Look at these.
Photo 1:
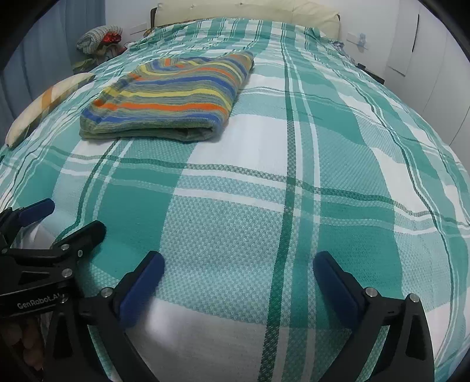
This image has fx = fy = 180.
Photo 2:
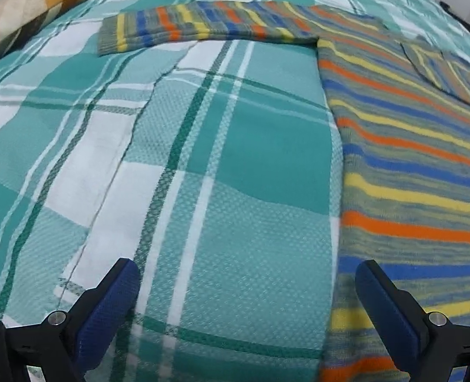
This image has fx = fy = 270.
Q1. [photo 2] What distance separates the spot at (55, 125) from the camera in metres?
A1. Looks like 0.163 m.

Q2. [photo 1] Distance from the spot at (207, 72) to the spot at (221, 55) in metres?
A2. roughly 0.313 m

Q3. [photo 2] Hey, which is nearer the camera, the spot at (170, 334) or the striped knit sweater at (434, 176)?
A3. That would be the spot at (170, 334).

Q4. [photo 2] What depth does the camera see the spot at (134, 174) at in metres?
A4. 0.144 m, roughly.

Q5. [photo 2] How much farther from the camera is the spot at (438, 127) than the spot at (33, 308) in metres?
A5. By about 0.104 m.

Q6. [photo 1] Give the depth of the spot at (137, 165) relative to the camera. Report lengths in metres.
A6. I'd say 0.130 m.

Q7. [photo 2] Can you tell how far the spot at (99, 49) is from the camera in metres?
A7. Roughly 0.222 m from the viewpoint.

